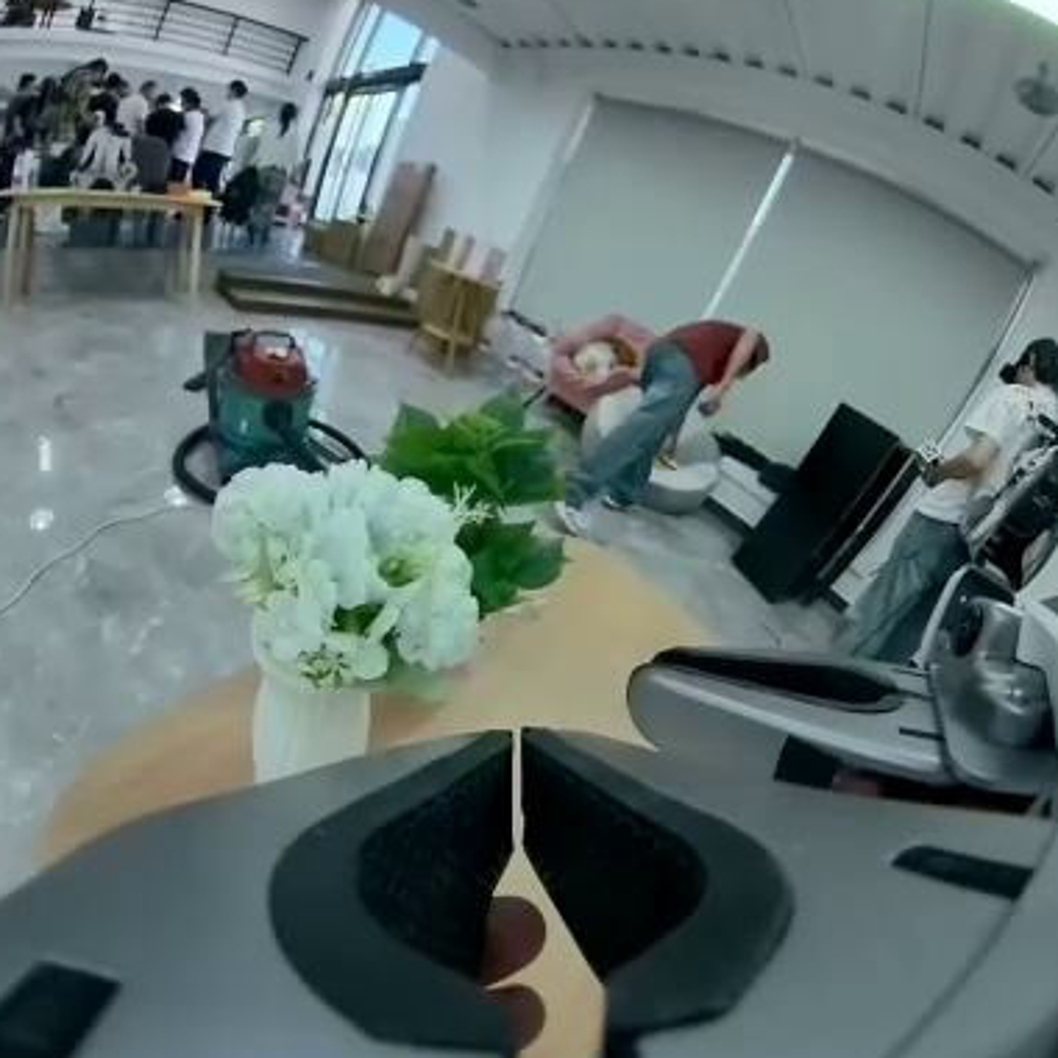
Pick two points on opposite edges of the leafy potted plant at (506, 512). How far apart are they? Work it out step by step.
True size ≈ 18.7 cm
Endpoints: (446, 421), (550, 579)
Size in pixels = √((550 − 446)² + (579 − 421)²) = 189 px
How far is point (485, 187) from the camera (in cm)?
328.6
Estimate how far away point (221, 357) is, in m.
1.212
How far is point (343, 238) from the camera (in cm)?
407.5
